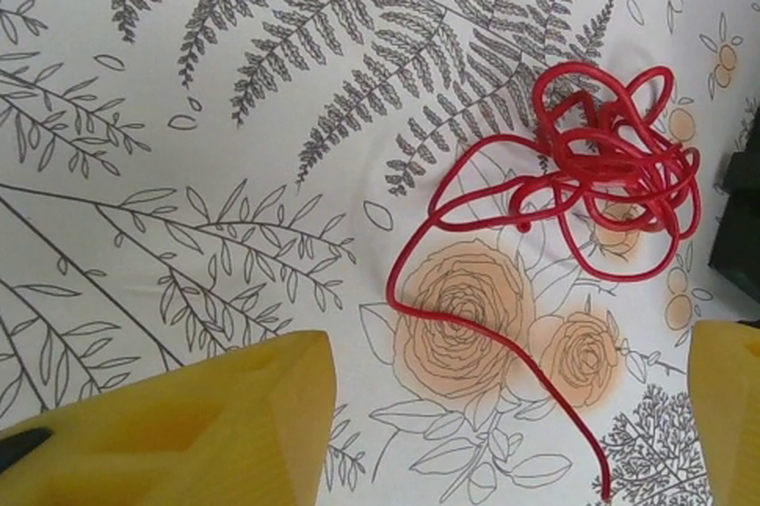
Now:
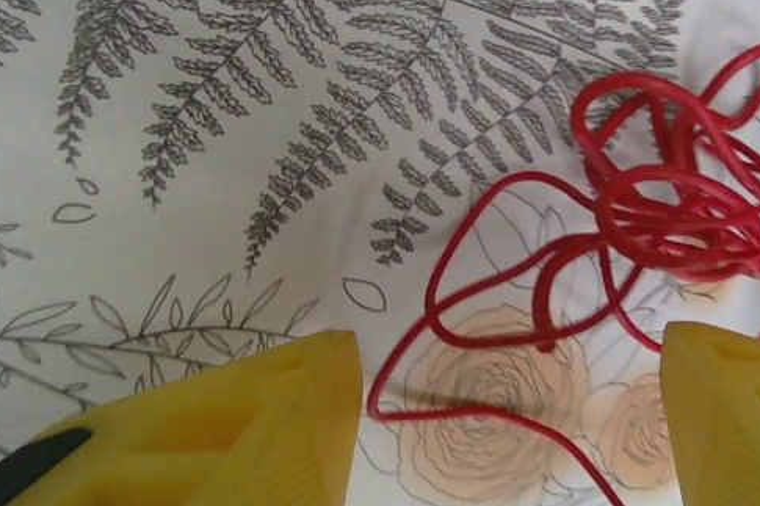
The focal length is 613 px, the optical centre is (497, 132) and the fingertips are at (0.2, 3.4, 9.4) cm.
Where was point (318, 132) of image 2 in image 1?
[355, 89]
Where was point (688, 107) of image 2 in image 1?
[616, 92]
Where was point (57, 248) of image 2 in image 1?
[168, 146]
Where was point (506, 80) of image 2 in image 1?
[484, 72]
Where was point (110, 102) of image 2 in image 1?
[217, 46]
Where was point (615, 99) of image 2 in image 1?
[563, 86]
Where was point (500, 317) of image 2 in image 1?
[473, 248]
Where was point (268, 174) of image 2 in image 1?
[319, 115]
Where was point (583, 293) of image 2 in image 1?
[533, 239]
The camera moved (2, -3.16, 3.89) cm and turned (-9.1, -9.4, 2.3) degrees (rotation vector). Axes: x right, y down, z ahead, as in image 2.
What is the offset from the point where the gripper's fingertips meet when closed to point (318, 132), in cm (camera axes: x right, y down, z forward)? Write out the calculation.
Match in image 1: (355, 89)
Lens distortion: small
Corrected for the turn = (355, 89) rotated by (9.1, 9.4, -2.3) degrees = (453, -5)
Shift in y = -5 - 132 = -137 px
Pixels from centre = -5 - 132 = -137 px
Depth = (focal length * move down - pixels from centre * move ahead) / shift = (613 * (-3.16) - (-137) * 3.89) / (-137) = (-1937.08 - (-532.93)) / (-137) = -1404.15 / (-137) = 10.2 cm
Right of the camera = (x - centre x) * depth / focal length = (318 - 497) * 10.2 / 613 = -3.0 cm
Down from the camera = (y - centre y) * depth / focal length = (132 - 132) * 10.2 / 613 = 0.0 cm
Offset = (right, down, depth) - fingertips = (-3.0, 0.0, 10.2) - (0.2, 3.4, 9.4) = (-3.2, -3.4, 0.8) cm
Between the fingers? no
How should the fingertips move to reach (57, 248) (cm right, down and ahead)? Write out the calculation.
Match in image 1: (168, 146)
Lens distortion: small
Corrected for the turn = (168, 146) rotated by (9.1, 9.4, -2.3) degrees = (285, 61)
Shift in x = 285 - 57 = 228 px
Pixels from centre = 285 - 497 = -212 px
Depth = (focal length * move right - pixels from centre * move ahead) / shift = (613 * 2 - (-212) * 3.89) / 228 = (1226 - (-824.68)) / 228 = 2050.68 / 228 = 9.0 cm
Right of the camera = (x - centre x) * depth / focal length = (57 - 497) * 9.0 / 613 = -6.5 cm
Down from the camera = (y - centre y) * depth / focal length = (248 - 132) * 9.0 / 613 = 1.7 cm
Offset = (right, down, depth) - fingertips = (-6.5, 1.7, 9.0) - (0.2, 3.4, 9.4) = (-6.7, -1.7, -0.4) cm
Between the fingers? no
